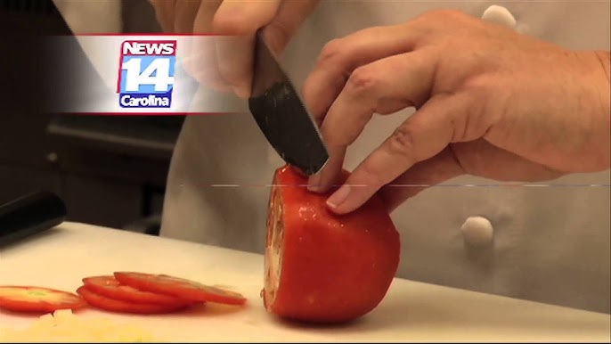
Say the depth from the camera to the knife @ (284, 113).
24.6in
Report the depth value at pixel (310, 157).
24.1in
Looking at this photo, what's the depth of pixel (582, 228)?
26.9in
